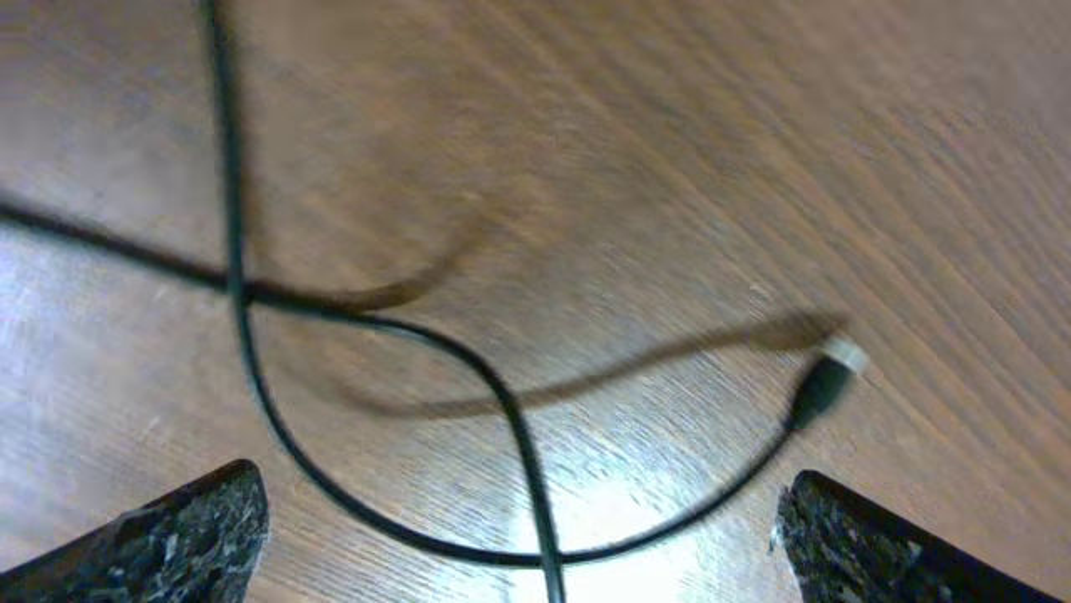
The photo places the small plug at pixel 842,360 at a depth of 5.7 inches.
From one end to the other, the small plug at pixel 842,360 is roughly 1.1 inches.
